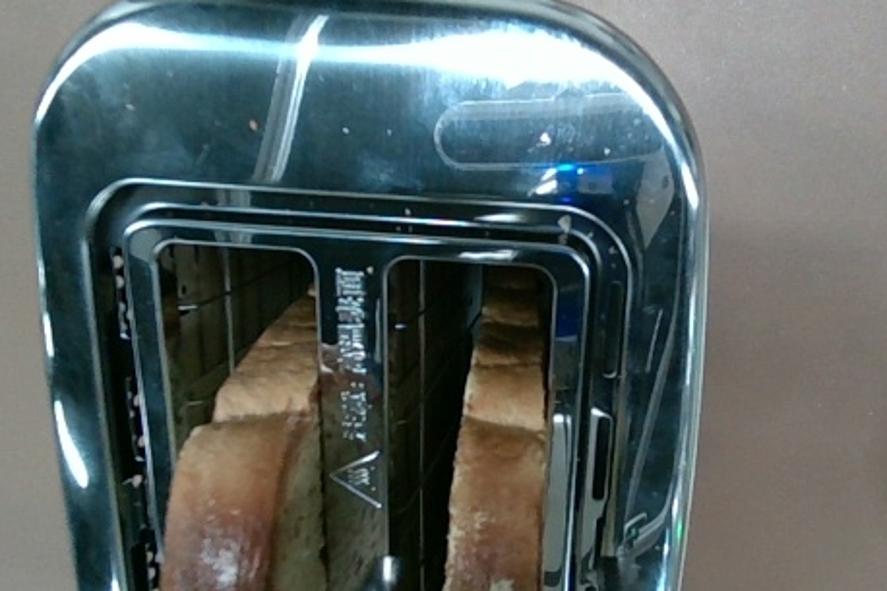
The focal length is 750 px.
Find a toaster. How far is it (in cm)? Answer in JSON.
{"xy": [330, 126], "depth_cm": 14.9}
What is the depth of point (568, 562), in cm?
17.8
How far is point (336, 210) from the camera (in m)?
0.154
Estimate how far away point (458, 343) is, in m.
0.208
